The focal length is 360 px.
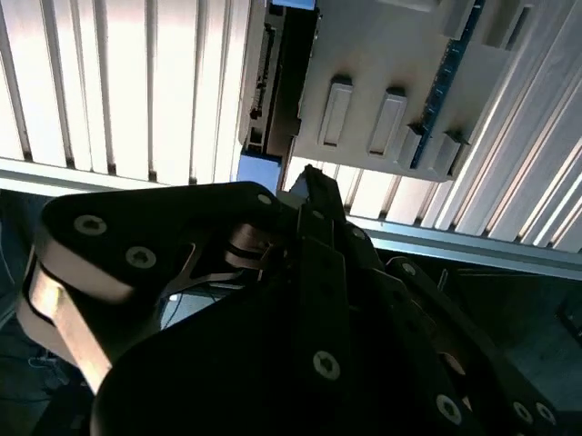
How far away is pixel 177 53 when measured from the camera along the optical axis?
0.962 ft

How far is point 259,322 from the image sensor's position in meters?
0.076

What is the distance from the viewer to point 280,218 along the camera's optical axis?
4.56 inches

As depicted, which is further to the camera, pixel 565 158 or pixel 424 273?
pixel 565 158

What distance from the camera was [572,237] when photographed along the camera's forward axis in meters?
0.390

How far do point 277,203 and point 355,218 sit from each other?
0.271m

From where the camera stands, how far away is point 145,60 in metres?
0.296

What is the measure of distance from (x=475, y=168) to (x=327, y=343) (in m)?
0.335

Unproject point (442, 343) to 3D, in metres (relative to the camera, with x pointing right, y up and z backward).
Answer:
(0.043, -0.036, -0.102)

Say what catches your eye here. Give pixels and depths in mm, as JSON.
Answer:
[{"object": "ribbed table", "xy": [136, 90], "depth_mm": 309}]

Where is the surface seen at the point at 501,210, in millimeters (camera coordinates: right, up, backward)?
(222, 6, -375)

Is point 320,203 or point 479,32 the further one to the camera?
point 479,32

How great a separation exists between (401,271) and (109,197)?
8.7cm

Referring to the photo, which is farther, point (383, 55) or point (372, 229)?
point (372, 229)

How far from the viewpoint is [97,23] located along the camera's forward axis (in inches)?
11.05

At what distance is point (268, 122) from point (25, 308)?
0.120 meters

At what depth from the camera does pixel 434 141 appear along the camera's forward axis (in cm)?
32.5

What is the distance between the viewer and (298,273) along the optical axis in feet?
0.278
